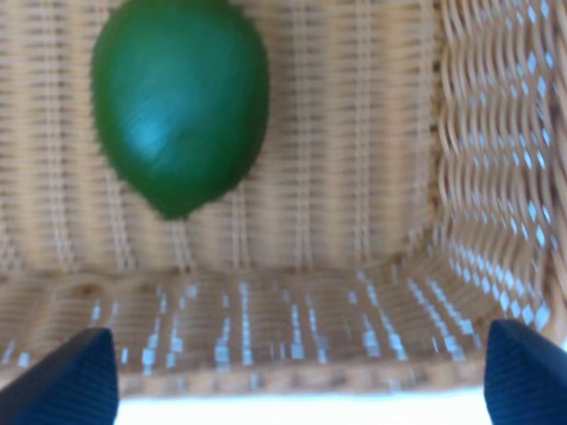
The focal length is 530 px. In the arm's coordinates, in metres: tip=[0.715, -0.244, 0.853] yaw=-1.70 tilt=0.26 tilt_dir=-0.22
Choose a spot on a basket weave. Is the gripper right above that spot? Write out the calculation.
Basket weave: pixel (394, 221)
Going straight down, the gripper lands at: (286, 247)
Gap right in the picture ~ 0.049 m
Gap up in the picture ~ 0.011 m
Picture right, in the arm's axes = (cos(yaw), sin(yaw)) = (cos(-1.70), sin(-1.70)) = (-0.129, -0.992)
Picture up, in the arm's axes = (-sin(yaw), cos(yaw)) = (0.992, -0.129)
Move = gap right * picture right + gap up * picture up = 0.049 * (-0.129, -0.992) + 0.011 * (0.992, -0.129) = (0.005, -0.050) m
Target = tip + move = (0.715, -0.244) + (0.005, -0.050) = (0.720, -0.294) m
Distance to move = sqrt(0.005**2 + (-0.050)**2) = 0.050 m
Lined up (within 0.02 m)? 0.050 >= 0.02, so no
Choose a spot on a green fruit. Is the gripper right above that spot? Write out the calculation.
Green fruit: pixel (182, 79)
Going straight down, the gripper lands at: (286, 247)
Gap right in the picture ~ -0.036 m
Gap up in the picture ~ 0.067 m
Picture right, in the arm's axes = (cos(yaw), sin(yaw)) = (cos(-1.70), sin(-1.70)) = (-0.129, -0.992)
Picture up, in the arm's axes = (-sin(yaw), cos(yaw)) = (0.992, -0.129)
Move = gap right * picture right + gap up * picture up = -0.036 * (-0.129, -0.992) + 0.067 * (0.992, -0.129) = (0.071, 0.027) m
Target = tip + move = (0.715, -0.244) + (0.071, 0.027) = (0.786, -0.217) m
Distance to move = sqrt(0.071**2 + 0.027**2) = 0.076 m
Lined up (within 0.02 m)? 0.076 >= 0.02, so no
